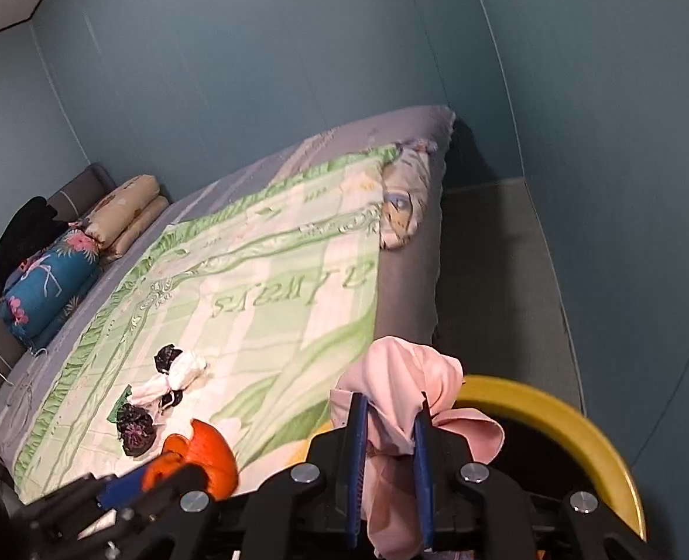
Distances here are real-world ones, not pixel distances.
* **range the point at <327, 303> to the point at <619, 219>:** 0.4m
* **range the point at <87, 286> to the point at <372, 54>:** 1.8m
* **range the point at <626, 105> to the point at <199, 137>:** 2.1m
* **the point at <87, 286> observed depth:** 1.6m
* **deeper of the point at <199, 137> and the point at <327, 303>:** The point at <199, 137>
* **camera depth of the point at <372, 54>:** 1.4m
* **more remote of the point at <626, 105> and the point at <475, 88>:** The point at <475, 88>
* **camera range to the point at <619, 219>:** 0.4m
